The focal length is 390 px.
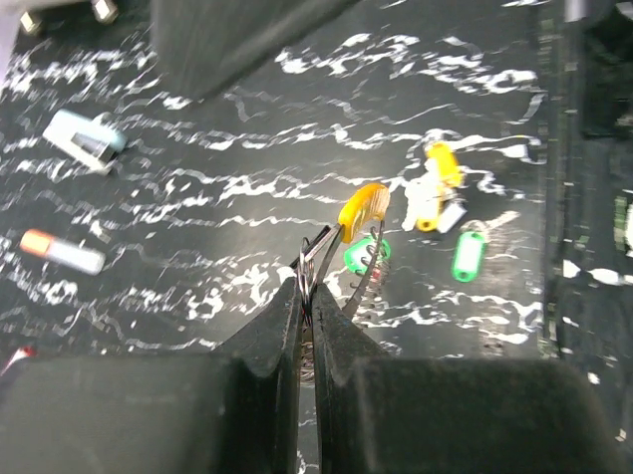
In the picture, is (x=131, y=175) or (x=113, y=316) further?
(x=131, y=175)

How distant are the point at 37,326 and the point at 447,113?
528 millimetres

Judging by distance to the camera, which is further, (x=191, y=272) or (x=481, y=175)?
(x=191, y=272)

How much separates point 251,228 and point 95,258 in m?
0.195

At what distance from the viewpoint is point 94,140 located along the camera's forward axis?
0.467 m

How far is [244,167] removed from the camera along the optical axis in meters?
0.441

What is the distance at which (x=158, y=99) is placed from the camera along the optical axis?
485 millimetres

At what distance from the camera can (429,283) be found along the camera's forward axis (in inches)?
14.78

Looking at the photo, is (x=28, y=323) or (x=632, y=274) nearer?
(x=632, y=274)

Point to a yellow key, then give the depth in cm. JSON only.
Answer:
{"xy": [363, 207], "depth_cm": 16.9}

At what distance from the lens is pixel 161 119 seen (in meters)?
0.478

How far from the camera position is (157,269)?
0.438 metres

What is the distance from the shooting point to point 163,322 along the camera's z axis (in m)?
0.424

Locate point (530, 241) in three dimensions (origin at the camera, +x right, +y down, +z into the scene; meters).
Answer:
(0.199, 0.004, 0.364)

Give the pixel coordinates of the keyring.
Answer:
[315,255]

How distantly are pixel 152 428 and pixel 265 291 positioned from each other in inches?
15.03

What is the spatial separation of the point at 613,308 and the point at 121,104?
583mm

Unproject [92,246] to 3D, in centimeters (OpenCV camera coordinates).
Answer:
(-27.0, 1.1, 46.3)

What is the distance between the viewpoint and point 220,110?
0.462 meters
